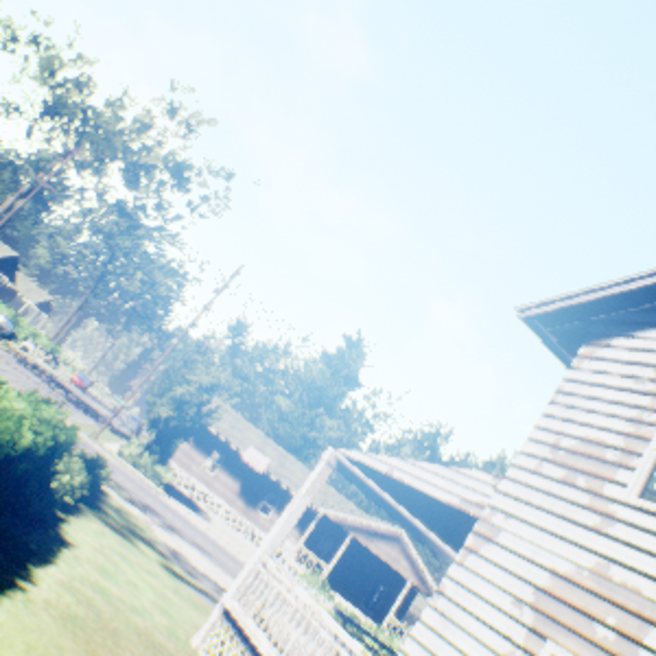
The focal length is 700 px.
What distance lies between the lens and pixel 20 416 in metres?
9.09

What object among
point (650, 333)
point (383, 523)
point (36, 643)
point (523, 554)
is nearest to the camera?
point (36, 643)

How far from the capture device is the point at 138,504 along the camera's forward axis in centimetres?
2708

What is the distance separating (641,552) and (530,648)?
1.75 metres

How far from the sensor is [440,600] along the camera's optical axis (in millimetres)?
10239

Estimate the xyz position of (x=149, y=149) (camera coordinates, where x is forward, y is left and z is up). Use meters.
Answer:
(53.19, 13.55, 13.89)

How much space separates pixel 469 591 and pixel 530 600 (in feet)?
3.40

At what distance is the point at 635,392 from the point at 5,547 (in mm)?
9601

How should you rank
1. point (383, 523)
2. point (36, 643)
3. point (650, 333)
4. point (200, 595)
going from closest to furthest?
point (36, 643) < point (650, 333) < point (200, 595) < point (383, 523)

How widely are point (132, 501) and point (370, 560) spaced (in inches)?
1236

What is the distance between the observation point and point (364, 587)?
5293cm

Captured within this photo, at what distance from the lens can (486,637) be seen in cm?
928

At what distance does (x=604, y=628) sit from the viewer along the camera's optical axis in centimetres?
817

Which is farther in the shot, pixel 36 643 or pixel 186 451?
pixel 186 451

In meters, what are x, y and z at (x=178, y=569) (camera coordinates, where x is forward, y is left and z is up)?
(20.48, 4.05, -6.51)

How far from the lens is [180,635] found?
554 inches

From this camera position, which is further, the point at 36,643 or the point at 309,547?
the point at 309,547

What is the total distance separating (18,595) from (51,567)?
7.44ft

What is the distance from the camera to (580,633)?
835 centimetres

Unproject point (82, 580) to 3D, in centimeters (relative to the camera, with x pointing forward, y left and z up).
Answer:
(1263, 410, -416)

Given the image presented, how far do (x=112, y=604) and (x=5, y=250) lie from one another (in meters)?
64.6

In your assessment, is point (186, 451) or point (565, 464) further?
point (186, 451)

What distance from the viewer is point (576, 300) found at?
37.4 ft
